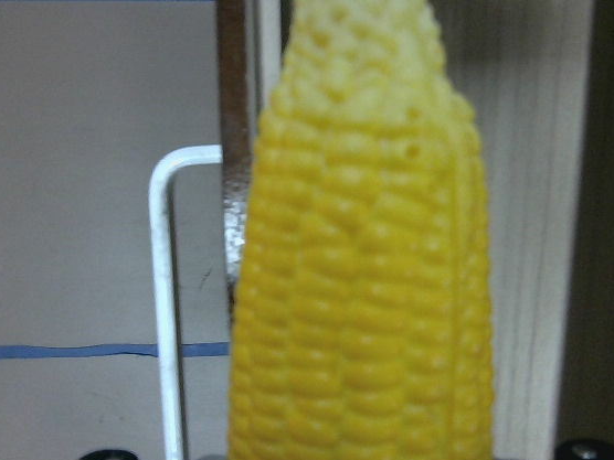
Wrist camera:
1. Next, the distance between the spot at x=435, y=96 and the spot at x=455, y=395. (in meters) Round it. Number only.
0.05
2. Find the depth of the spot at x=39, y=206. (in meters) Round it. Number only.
0.35
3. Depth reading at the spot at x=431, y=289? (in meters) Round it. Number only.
0.09
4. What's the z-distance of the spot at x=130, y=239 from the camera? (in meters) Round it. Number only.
0.36
